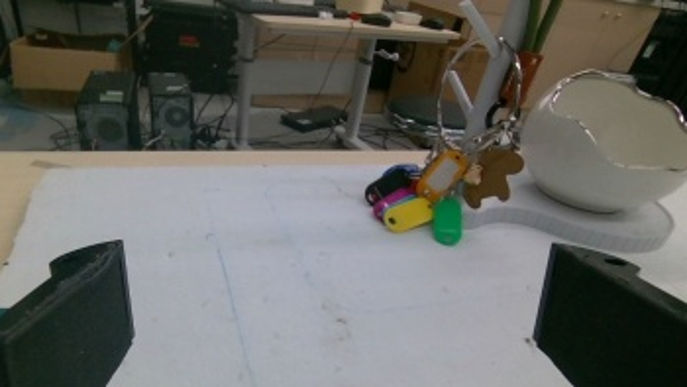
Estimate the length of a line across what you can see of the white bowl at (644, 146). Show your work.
Real span ≈ 12.6 cm
Edges: (551, 91), (658, 198)
Apparent span = √((658 - 551)² + (198 - 91)²) = 151 px
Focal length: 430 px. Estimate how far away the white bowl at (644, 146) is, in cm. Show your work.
Distance = focal length · real span / apparent span = 430 · 12.6 / 151 = 35.9 cm
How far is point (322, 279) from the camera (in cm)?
28.2
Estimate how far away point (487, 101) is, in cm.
32.0
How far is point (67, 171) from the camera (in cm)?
36.4
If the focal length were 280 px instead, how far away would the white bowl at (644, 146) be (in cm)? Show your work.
Distance = focal length · real span / apparent span = 280 · 12.6 / 151 = 23.4 cm
